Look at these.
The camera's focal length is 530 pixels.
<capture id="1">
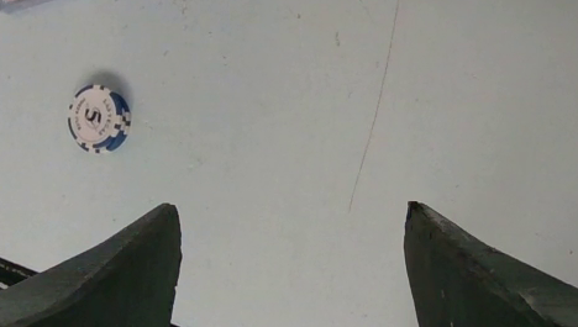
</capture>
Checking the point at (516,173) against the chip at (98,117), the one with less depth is the point at (516,173).
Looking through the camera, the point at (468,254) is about 0.101m away.
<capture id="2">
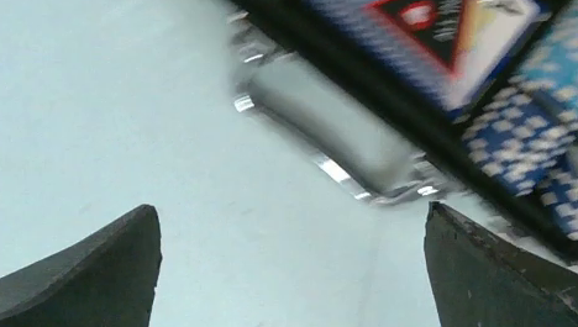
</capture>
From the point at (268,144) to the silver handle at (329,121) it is 0.033m.
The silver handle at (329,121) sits 0.273m from the camera.
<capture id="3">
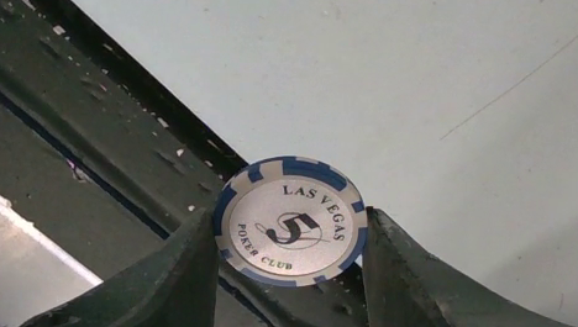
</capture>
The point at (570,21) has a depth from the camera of 0.276m.
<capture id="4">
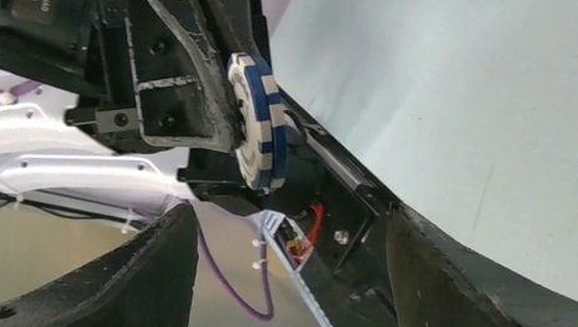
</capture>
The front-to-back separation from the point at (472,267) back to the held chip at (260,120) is 0.042m.
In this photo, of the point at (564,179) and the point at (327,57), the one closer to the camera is the point at (564,179).
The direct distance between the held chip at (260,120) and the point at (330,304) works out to 0.400m.
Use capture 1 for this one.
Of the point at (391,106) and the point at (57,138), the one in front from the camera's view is the point at (391,106).
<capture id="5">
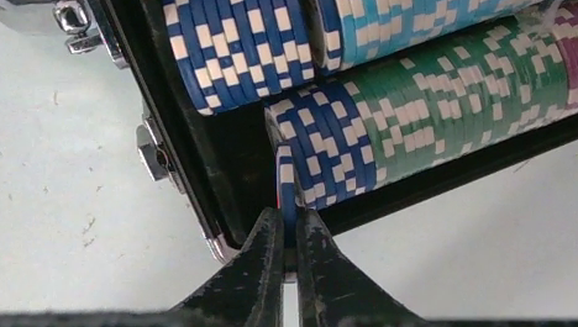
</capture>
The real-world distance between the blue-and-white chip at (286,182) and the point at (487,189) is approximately 0.140m.
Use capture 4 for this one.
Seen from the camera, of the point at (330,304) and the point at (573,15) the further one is the point at (330,304).
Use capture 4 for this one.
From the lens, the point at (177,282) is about 0.118m away.
